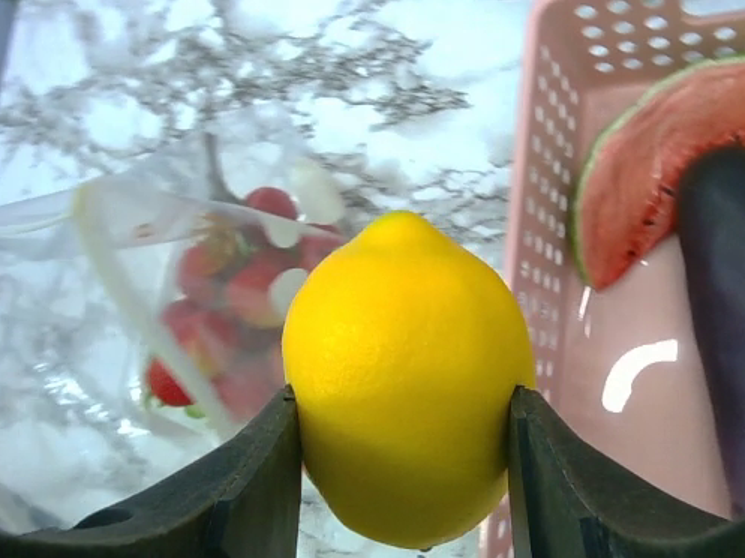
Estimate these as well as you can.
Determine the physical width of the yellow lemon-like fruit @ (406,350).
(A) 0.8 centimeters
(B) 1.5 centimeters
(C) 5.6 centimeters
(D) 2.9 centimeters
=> (C) 5.6 centimeters
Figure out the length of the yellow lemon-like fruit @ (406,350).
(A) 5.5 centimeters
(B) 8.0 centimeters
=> (B) 8.0 centimeters
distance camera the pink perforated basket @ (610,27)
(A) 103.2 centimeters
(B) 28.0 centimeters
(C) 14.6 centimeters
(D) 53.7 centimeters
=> (B) 28.0 centimeters
